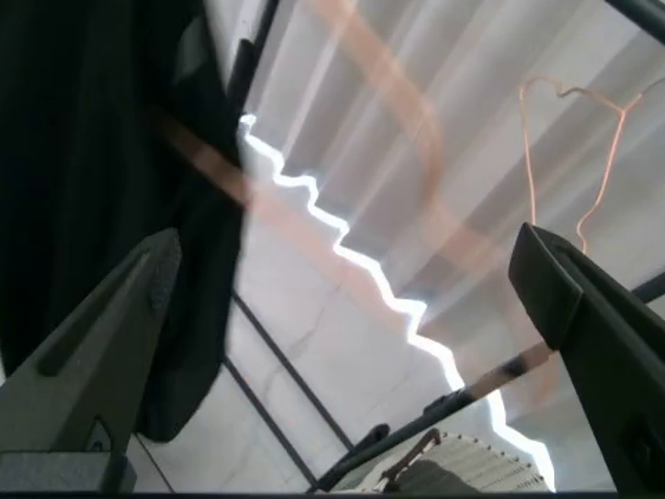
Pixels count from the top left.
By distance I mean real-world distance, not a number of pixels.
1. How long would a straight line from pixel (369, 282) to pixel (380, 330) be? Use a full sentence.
The vector from pixel (369, 282) to pixel (380, 330) has a length of 0.18 m.
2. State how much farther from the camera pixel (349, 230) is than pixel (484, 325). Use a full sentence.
In this image, pixel (349, 230) is behind pixel (484, 325) by roughly 0.27 m.
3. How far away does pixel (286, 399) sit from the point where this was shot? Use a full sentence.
The range from the camera to pixel (286, 399) is 1.25 m.
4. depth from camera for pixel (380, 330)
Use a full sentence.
The camera's distance to pixel (380, 330) comes out to 1.50 m.
